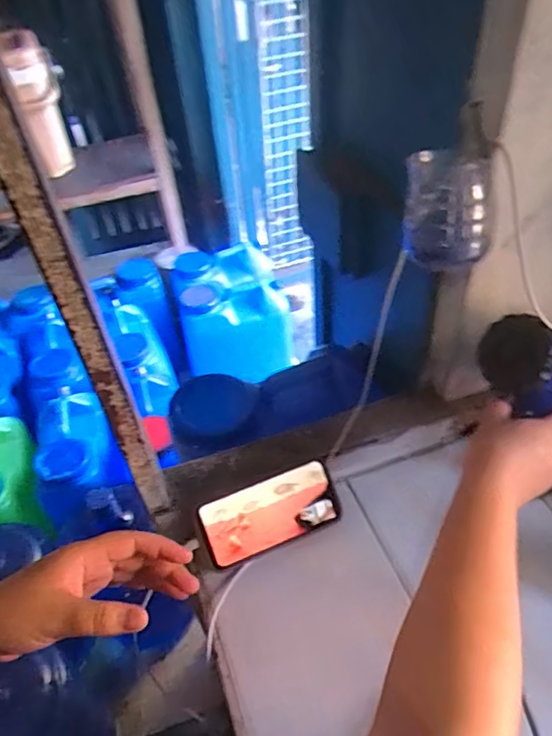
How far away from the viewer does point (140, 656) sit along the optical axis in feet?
4.16

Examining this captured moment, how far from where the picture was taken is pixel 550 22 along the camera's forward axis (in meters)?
0.41

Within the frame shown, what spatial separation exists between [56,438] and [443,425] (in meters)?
0.89

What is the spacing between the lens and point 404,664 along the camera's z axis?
0.34m

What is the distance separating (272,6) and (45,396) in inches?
45.46

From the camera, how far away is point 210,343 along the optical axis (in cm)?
162.7

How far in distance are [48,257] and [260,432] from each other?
382mm

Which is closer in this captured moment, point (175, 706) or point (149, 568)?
point (149, 568)

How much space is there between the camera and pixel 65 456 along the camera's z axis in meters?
1.19

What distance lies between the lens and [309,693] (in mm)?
518

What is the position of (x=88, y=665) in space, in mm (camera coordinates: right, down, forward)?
(-425, 676, 1253)

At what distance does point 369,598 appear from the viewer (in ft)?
1.86

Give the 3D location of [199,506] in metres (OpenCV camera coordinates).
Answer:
(-0.083, 0.150, 0.598)

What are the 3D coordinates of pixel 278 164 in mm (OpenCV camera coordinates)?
(10, -651, 1762)

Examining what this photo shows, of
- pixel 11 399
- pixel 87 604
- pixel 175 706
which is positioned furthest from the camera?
pixel 11 399

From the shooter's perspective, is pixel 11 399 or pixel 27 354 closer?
pixel 11 399

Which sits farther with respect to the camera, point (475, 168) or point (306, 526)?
point (306, 526)

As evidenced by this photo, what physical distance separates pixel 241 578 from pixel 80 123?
163.1 cm

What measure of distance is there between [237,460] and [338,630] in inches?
8.20

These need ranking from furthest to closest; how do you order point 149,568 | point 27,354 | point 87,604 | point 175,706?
point 27,354
point 175,706
point 149,568
point 87,604

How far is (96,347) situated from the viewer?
431 mm

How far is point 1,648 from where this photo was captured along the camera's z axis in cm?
34.8

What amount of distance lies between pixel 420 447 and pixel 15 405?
1.04 metres
